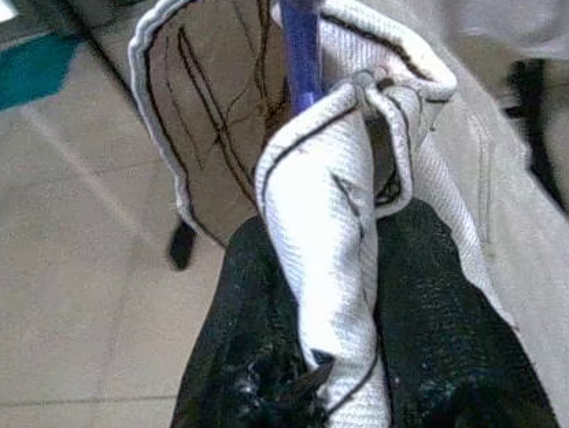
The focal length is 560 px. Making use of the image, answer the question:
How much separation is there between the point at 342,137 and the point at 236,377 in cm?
2.7

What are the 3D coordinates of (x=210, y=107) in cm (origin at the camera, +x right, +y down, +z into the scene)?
(-1.5, -2.2, 11.5)

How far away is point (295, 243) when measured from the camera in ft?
0.20

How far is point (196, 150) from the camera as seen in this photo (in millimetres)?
122

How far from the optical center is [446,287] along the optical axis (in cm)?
6.1

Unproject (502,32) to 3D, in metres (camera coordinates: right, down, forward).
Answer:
(0.299, -0.248, 0.730)

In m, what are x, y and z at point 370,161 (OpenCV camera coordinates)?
(0.010, -0.006, 0.063)

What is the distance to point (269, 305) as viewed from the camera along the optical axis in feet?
0.20

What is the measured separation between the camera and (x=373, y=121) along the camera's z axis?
0.07 m

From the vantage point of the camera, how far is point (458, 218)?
89mm

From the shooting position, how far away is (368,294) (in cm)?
6.2

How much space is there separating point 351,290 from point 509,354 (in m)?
0.02

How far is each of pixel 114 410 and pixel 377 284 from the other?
984mm

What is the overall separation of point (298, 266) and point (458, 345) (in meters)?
0.02

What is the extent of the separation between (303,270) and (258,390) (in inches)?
0.52

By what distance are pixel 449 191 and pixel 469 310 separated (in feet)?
0.12

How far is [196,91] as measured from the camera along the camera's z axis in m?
0.11

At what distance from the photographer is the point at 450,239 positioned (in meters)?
0.07
